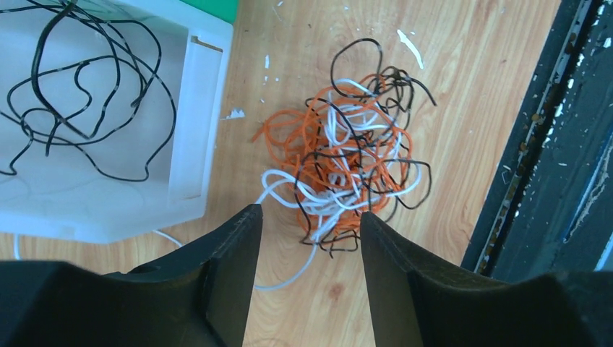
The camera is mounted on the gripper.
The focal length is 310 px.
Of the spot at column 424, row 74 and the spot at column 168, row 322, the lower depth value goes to the spot at column 168, row 322.
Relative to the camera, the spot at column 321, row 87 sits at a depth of 23 cm.
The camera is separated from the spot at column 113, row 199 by 18 cm.
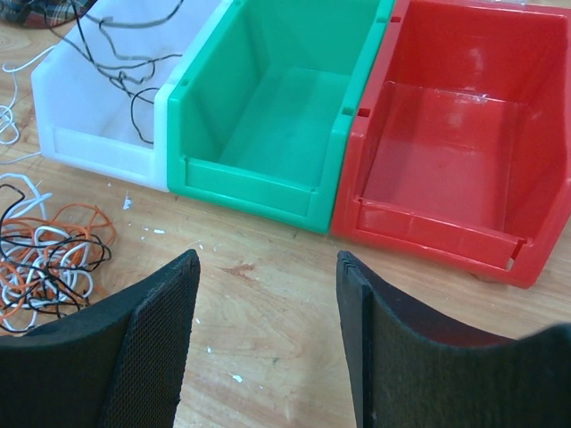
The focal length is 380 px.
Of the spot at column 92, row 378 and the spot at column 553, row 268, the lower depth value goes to the spot at column 92, row 378.
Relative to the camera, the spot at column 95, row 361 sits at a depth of 7 cm.
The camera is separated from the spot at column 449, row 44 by 29 cm.
